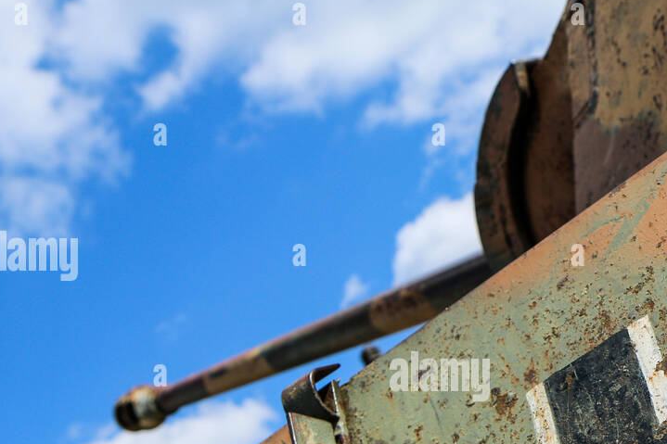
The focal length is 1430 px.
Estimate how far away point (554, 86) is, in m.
1.703
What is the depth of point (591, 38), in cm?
153.7
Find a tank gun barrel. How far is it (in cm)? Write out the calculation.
Position in the image: (308, 344)
Opposite edges: (117, 420), (489, 272)
Size in the image = √((489 - 117)² + (420 - 272)²) = 400 px
True size ≈ 61.6 cm
Depth = focal length × true size / size in the image = 1430 × 61.6 / 400 = 220.2 cm
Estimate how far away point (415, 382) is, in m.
1.178
